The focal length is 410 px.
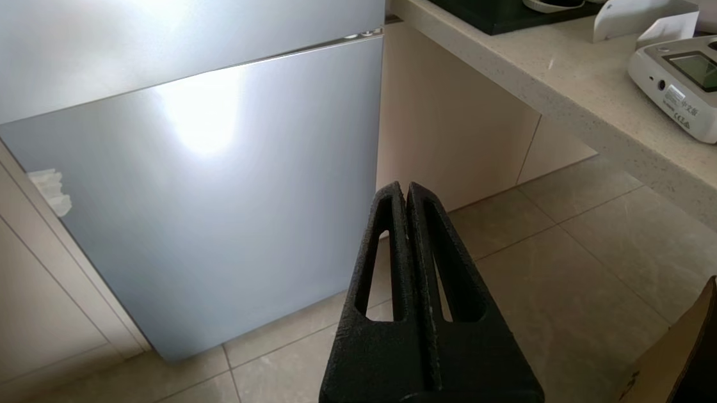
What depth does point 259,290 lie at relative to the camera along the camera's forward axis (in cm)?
104.1

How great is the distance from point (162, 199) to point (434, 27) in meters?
0.556

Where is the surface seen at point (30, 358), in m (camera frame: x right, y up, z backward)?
(-0.752, -0.361, -0.978)

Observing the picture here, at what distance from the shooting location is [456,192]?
1321mm

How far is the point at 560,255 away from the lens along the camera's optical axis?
1.346 meters

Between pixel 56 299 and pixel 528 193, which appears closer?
pixel 56 299

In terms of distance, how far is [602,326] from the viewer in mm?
1171

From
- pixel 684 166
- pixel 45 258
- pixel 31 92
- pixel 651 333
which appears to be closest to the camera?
pixel 684 166

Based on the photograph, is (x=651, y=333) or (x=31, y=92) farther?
(x=651, y=333)

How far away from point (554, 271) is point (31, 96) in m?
1.328

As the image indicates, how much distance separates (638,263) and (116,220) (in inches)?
57.05

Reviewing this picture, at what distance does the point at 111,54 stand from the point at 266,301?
27.08 inches

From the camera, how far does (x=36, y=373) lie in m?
1.021

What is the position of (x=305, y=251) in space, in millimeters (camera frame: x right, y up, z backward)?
(-130, -118, -1025)

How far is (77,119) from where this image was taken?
24.19 inches

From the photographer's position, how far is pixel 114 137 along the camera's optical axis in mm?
653

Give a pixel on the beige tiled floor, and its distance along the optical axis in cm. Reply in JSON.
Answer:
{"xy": [586, 245], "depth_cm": 137.0}

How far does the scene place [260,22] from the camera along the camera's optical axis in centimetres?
64.4
